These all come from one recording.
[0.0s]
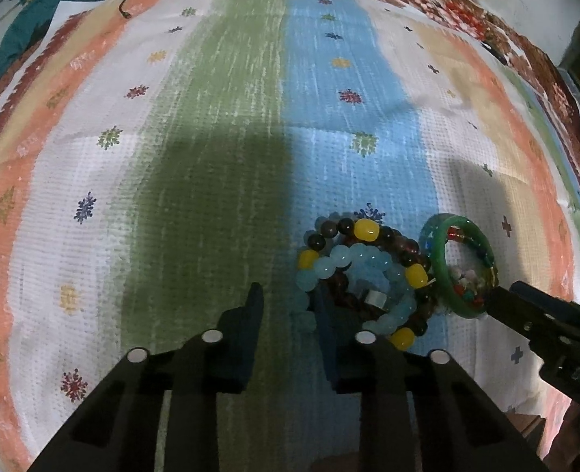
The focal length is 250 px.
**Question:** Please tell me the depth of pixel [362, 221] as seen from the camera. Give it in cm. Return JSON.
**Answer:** {"estimate_cm": 13.4}

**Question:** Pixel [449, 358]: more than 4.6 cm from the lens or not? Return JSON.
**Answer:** {"estimate": true}

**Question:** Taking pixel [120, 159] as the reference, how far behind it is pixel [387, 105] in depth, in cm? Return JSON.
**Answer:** {"estimate_cm": 4.8}

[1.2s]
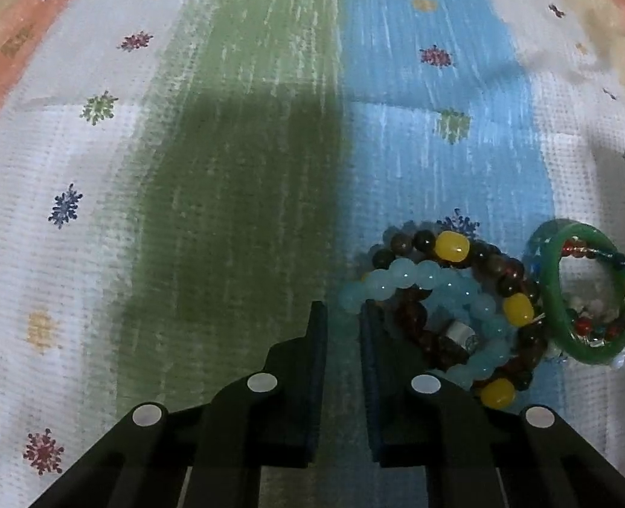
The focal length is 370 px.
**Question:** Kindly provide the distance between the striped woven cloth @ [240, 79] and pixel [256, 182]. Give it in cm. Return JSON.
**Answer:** {"estimate_cm": 6.5}

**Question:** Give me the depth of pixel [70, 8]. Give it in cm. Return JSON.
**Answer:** {"estimate_cm": 19.6}

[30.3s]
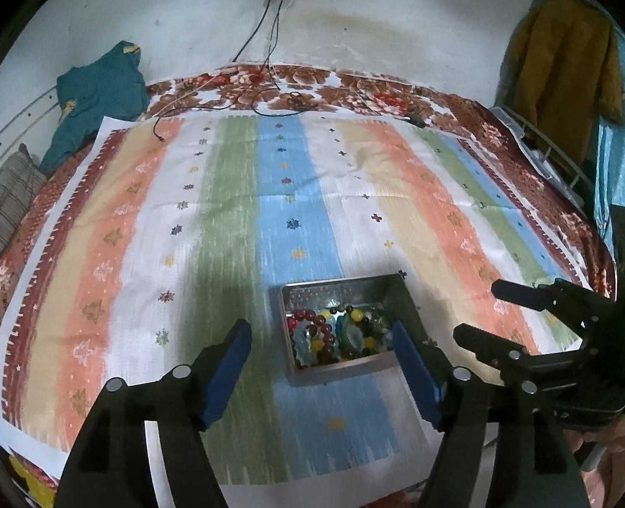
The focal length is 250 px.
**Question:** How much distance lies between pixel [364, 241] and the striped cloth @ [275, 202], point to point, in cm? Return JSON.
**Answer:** {"estimate_cm": 16.3}

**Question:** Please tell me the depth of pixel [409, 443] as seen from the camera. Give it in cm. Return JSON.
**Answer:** {"estimate_cm": 19.7}

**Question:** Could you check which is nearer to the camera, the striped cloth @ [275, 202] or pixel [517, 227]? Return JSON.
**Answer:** {"estimate": "striped cloth @ [275, 202]"}

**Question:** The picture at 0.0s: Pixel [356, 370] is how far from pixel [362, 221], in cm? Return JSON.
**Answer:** {"estimate_cm": 8.5}

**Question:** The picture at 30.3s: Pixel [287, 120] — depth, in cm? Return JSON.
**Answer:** {"estimate_cm": 64.0}

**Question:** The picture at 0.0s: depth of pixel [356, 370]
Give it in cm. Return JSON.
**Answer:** {"estimate_cm": 6.7}

